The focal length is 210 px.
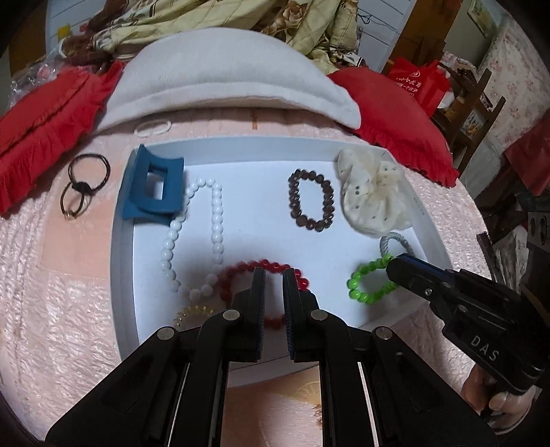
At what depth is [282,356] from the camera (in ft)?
0.459

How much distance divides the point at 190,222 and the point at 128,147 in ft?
0.499

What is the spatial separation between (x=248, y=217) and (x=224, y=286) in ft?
0.230

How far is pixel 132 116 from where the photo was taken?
20.1 cm

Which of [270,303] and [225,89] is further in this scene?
[225,89]

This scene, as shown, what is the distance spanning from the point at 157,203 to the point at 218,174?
82mm

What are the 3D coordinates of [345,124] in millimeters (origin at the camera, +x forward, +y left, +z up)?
(297, -118, 161)

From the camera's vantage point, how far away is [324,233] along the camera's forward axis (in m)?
0.207

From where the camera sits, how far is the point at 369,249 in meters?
0.210

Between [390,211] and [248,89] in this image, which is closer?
[390,211]

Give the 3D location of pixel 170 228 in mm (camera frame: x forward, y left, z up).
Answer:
(169, 88, -3)

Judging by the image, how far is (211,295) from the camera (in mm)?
151

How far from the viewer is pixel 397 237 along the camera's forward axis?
22.7 centimetres

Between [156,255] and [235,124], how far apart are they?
210 mm

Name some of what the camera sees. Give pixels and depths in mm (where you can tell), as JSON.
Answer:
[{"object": "clear ring", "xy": [153, 127]}, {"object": "brown bead bracelet", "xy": [311, 199]}, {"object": "white bead necklace", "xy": [215, 219]}, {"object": "cream scrunchie", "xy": [373, 196], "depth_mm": 213}, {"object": "white pillow", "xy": [219, 75], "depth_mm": 217}, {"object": "red bead bracelet", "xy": [264, 263]}]

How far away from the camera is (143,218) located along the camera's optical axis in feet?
0.556

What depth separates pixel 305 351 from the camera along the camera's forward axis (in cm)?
6.6

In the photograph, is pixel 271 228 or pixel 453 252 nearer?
pixel 271 228
